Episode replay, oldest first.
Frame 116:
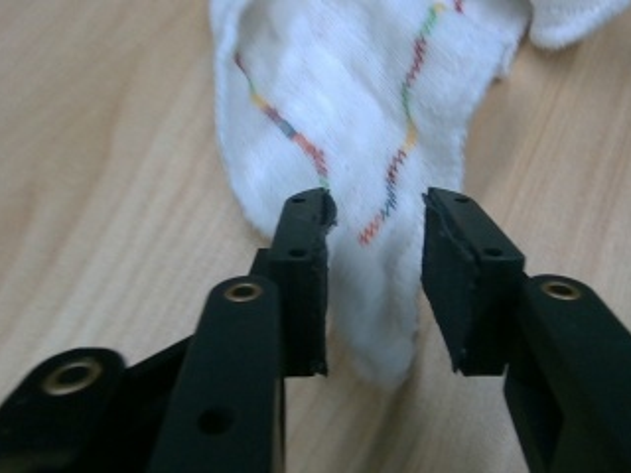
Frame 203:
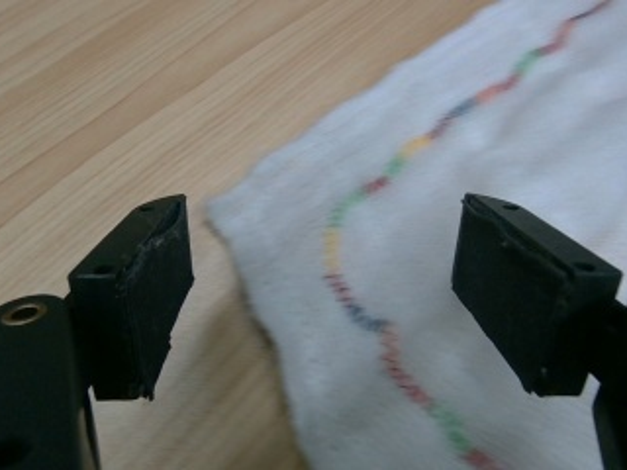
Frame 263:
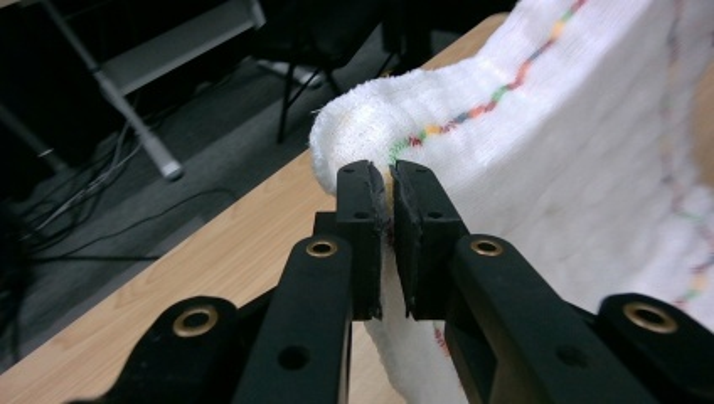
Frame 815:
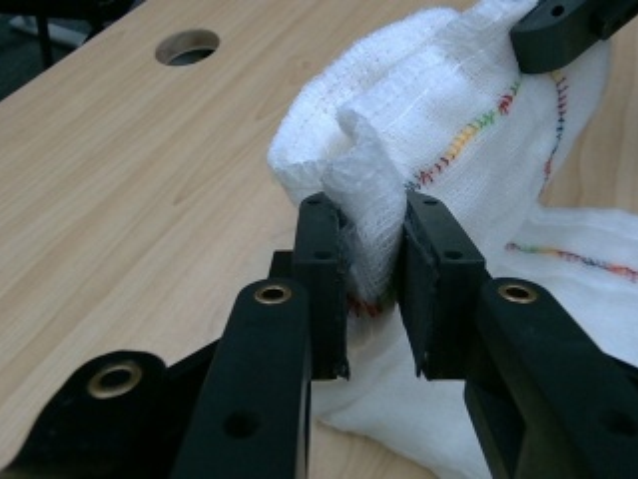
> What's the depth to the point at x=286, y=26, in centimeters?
around 33.1 cm
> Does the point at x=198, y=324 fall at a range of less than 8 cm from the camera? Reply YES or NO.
NO
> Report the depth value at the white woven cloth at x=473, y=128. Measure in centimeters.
around 10.8 cm
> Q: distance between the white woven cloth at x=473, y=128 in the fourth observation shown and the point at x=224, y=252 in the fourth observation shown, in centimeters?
around 14.2 cm
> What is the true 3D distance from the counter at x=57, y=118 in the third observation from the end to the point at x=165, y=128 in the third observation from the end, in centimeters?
around 3.8 cm
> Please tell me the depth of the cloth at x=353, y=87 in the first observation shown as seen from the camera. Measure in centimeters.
around 14.6 cm
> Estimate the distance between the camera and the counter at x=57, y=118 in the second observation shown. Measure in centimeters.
around 14.0 cm
